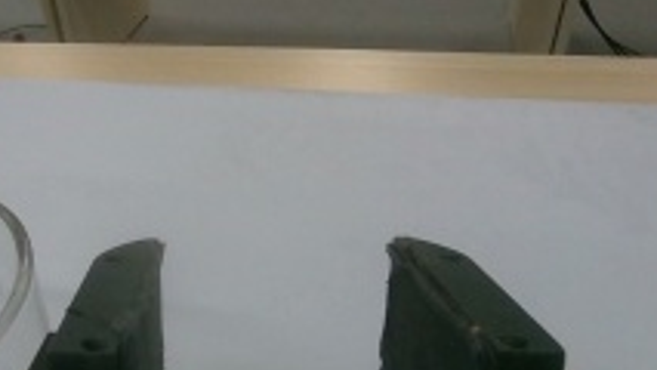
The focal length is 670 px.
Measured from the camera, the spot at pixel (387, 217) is 27.6cm away.
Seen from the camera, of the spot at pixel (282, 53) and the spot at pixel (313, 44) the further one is the spot at pixel (313, 44).
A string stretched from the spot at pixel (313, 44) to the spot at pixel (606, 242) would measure 187.2cm.
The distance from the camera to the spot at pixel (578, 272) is 25.2cm.
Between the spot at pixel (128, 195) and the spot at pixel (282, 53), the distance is 19.7cm.
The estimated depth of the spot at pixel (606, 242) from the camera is 26.7cm.
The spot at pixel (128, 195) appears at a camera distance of 28.4cm.
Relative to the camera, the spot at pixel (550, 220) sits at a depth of 27.7cm.
